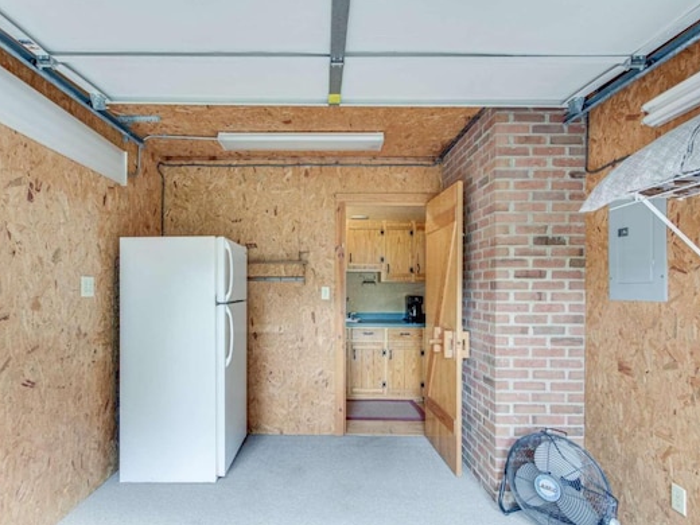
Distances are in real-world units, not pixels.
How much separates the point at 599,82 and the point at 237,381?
2882 mm

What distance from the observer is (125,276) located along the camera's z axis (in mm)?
2888

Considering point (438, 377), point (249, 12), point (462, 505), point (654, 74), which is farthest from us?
point (438, 377)

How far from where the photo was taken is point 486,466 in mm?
2850

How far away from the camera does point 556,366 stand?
2.70m

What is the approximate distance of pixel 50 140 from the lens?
224 cm

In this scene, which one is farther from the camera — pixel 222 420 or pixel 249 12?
pixel 222 420

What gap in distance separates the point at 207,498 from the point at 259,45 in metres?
2.52

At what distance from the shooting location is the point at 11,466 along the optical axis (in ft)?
6.46

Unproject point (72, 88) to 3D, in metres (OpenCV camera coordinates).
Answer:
(-1.48, -0.93, 2.31)

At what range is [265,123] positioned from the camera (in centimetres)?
300

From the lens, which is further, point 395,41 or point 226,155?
point 226,155

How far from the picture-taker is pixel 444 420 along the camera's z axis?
10.8 feet

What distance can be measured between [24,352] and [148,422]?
3.38 feet

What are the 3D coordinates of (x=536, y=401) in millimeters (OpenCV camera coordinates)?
(1074, 807, 2701)

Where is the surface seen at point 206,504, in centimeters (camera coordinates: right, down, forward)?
(-85, 142, 263)

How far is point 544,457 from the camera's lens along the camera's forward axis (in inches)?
98.5

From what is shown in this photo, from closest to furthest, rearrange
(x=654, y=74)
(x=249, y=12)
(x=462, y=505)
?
(x=249, y=12), (x=654, y=74), (x=462, y=505)

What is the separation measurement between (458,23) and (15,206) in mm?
2087

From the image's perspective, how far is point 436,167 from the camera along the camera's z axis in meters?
3.98

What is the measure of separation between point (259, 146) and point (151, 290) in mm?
1310

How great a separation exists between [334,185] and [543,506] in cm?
270
